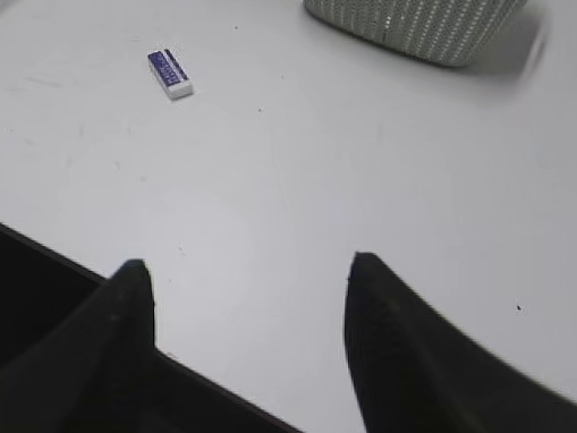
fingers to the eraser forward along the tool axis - 362 mm
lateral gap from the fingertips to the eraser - 64 mm left
